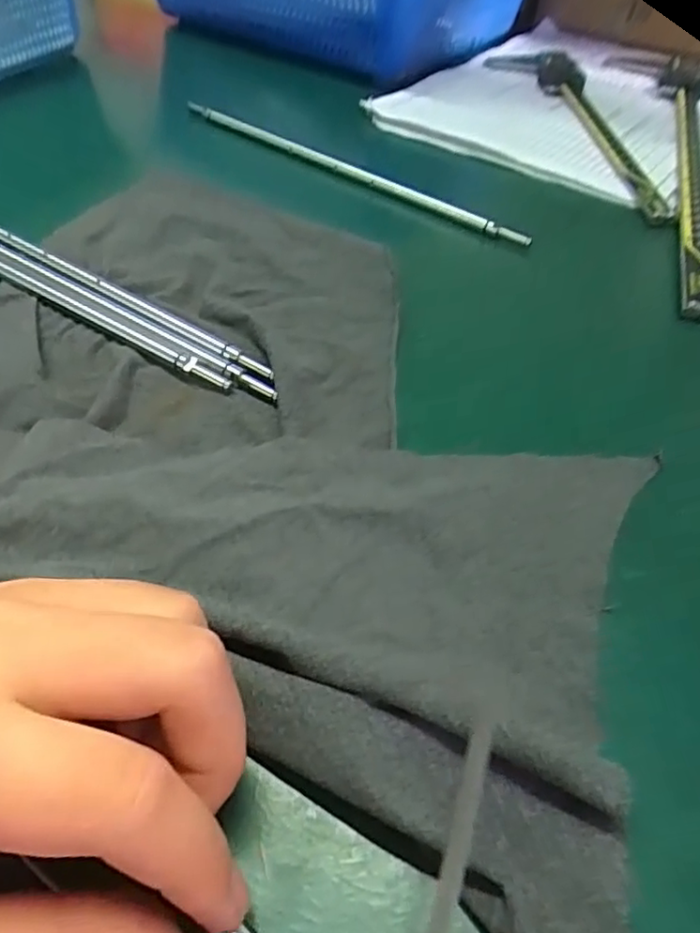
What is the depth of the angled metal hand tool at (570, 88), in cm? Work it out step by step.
Edges: (503, 55), (673, 218)
True span parallel to the image plane ≈ 17.1 cm
Span in the image = sqrt((673 - 503)^2 + (218 - 55)^2) = 236 px
Focal length ≈ 610 px
Depth = focal length * true span / span in the image = 610 * 17.1 / 236 = 44.2 cm
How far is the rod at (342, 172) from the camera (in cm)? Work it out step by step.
Edges: (187, 108), (529, 246)
True span parallel to the image plane ≈ 23.4 cm
Span in the image = sqrt((529 - 187)^2 + (246 - 108)^2) = 369 px
Depth = focal length * true span / span in the image = 610 * 23.4 / 369 = 38.7 cm
